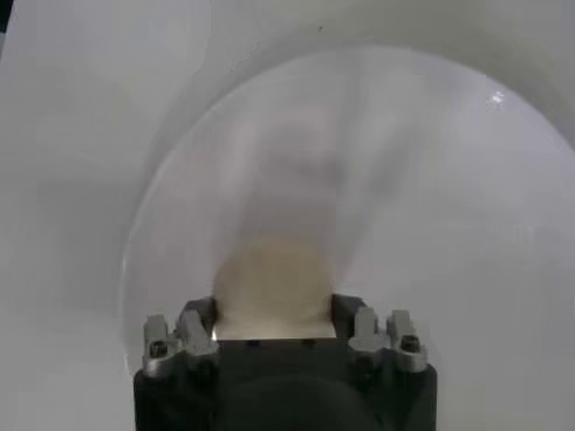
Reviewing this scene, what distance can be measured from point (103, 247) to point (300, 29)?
198 mm

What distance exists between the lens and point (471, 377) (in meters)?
0.261

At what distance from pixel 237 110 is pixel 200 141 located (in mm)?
29

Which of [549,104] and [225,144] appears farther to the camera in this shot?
[549,104]

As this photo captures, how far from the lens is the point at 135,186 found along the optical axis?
251 millimetres

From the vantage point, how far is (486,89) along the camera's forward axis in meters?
0.252

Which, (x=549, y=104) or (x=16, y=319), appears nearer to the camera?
(x=16, y=319)

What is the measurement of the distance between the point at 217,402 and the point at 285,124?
6.62 inches

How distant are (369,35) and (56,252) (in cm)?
25.7

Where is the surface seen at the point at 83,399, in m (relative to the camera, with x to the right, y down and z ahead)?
(-0.134, 0.121, 0.242)

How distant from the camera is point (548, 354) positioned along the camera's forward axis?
0.862 ft

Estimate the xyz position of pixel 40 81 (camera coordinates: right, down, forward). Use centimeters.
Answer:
(-16.6, -9.0, 24.9)

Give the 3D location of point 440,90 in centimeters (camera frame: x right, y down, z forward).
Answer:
(9.7, -7.9, 25.2)

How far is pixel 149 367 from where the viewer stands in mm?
137

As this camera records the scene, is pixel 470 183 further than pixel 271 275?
Yes

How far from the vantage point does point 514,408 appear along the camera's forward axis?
26.1 centimetres

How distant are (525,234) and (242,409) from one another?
0.227 meters

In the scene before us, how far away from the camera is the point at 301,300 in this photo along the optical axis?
0.232 metres

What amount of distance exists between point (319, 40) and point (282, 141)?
79 millimetres

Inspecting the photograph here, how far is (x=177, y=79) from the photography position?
25.6 cm

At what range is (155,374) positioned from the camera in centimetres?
13.7
